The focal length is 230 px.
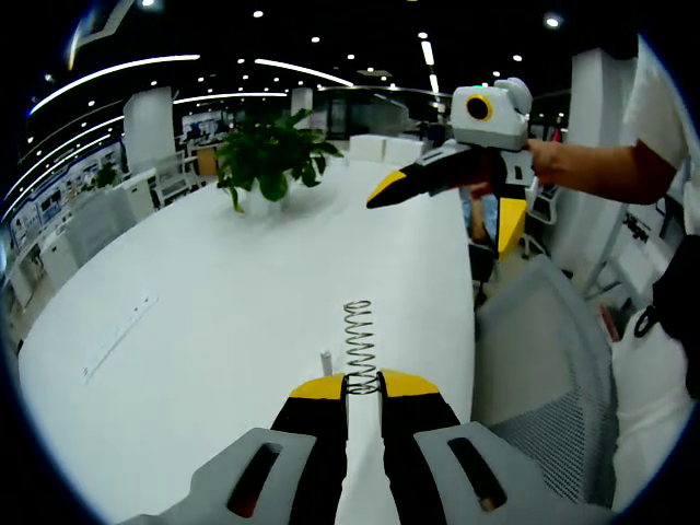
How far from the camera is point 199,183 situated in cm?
256.2

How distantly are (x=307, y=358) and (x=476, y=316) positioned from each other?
0.30 metres

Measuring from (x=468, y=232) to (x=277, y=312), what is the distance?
0.94 metres

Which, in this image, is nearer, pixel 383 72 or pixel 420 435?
pixel 420 435

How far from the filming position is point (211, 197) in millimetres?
812

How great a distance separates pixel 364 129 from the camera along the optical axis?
4.96 m

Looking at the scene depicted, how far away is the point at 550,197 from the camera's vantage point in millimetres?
1659

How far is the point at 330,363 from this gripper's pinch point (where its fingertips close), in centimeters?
15.6

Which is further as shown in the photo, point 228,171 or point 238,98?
point 238,98

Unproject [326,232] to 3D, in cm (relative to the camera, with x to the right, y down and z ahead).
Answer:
(-8.1, -8.6, 57.7)

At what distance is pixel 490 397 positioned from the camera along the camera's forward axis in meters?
0.25

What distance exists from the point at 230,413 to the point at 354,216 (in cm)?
58.0

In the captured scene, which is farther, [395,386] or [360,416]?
[360,416]

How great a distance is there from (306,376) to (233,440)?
13.3cm

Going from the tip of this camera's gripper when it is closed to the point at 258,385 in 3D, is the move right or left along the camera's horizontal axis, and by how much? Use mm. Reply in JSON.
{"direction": "left", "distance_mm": 134}

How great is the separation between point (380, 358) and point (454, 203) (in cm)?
73.3

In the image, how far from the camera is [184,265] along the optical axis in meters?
0.44

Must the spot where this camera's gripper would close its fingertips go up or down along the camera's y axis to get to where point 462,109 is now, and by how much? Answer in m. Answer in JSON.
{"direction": "up", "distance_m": 0.215}

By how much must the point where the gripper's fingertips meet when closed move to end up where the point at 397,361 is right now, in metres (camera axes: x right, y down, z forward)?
(0.050, 0.073, 0.183)

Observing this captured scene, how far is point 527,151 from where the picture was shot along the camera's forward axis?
16.5cm

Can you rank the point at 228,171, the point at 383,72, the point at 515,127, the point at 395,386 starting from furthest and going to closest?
the point at 383,72 → the point at 228,171 → the point at 515,127 → the point at 395,386

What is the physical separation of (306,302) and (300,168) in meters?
0.40

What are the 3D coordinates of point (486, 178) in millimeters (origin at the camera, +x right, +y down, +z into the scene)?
(146, -100, 223)

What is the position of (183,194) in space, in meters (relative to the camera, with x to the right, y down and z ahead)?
(-2.203, -0.907, 2.191)

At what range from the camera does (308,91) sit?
14.818 ft

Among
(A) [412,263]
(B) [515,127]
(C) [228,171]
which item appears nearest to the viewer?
(B) [515,127]

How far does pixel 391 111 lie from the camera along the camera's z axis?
187.47 inches
